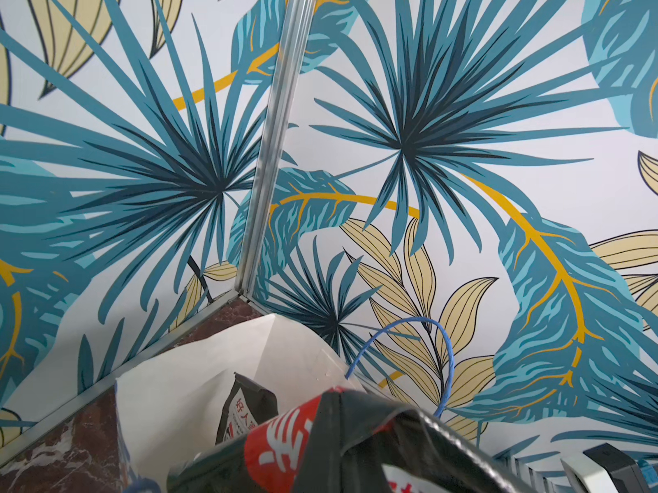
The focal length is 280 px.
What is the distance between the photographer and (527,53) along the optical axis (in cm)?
36.6

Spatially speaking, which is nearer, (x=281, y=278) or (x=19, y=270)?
(x=19, y=270)

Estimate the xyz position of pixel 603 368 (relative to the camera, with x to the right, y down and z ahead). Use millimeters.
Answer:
(468, 195, 454)

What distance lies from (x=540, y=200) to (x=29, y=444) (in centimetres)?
79.5

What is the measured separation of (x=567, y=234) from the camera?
16.25 inches

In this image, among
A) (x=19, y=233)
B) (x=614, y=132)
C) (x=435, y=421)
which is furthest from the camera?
(x=614, y=132)

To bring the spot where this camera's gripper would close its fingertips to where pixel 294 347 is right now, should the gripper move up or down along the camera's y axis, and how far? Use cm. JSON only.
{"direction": "down", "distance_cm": 6.3}

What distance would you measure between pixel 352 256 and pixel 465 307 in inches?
9.56

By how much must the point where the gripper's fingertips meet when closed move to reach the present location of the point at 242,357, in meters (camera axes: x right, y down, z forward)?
(-0.105, 0.073, 0.236)

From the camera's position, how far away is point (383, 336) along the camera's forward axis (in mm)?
635

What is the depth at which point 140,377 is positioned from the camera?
236 mm

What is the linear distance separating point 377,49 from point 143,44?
33.1 centimetres

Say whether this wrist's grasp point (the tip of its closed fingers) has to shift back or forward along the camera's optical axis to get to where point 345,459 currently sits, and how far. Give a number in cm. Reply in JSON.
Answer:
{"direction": "back", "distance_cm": 2.9}

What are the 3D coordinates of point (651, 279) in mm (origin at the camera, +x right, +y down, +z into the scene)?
(471, 46, 386)

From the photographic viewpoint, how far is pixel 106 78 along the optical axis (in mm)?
308

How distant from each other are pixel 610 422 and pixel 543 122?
20.23 inches

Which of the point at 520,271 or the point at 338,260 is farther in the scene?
the point at 338,260

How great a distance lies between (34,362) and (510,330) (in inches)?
28.83

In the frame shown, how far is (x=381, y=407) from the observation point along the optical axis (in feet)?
0.268

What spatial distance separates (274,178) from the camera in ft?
2.036

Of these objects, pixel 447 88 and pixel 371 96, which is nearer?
pixel 447 88

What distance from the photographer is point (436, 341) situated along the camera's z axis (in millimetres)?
577

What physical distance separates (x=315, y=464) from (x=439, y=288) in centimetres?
52.2

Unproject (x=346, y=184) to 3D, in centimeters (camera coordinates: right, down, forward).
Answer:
(3.6, -11.7, 55.3)

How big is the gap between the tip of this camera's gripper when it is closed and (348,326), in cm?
59.2

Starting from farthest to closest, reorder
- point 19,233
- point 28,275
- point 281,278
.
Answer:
point 281,278 > point 28,275 > point 19,233

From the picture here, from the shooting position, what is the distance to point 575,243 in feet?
1.351
